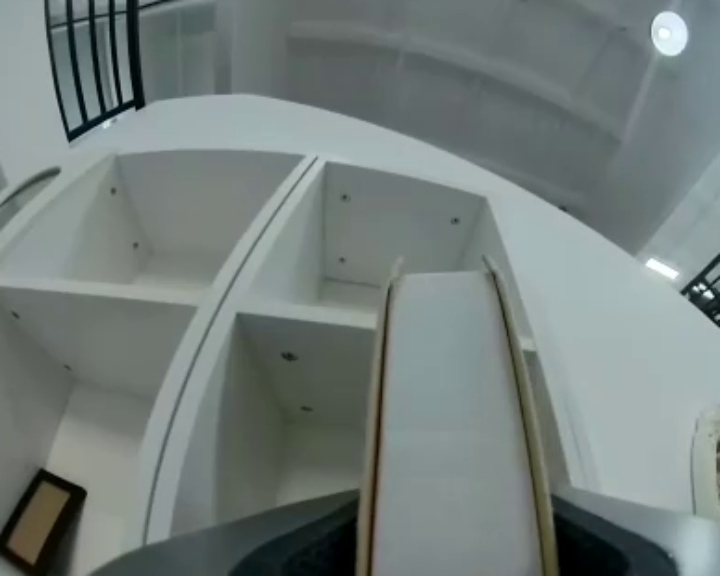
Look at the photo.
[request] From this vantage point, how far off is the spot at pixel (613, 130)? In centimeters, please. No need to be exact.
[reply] 324
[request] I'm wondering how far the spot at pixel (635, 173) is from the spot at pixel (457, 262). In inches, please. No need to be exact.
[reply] 213
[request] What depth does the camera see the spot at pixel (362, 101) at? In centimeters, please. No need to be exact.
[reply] 396
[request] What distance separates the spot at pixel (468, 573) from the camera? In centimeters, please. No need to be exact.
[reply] 5
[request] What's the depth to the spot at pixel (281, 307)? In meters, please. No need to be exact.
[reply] 0.23
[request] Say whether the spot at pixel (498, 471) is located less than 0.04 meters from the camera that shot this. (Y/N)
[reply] N
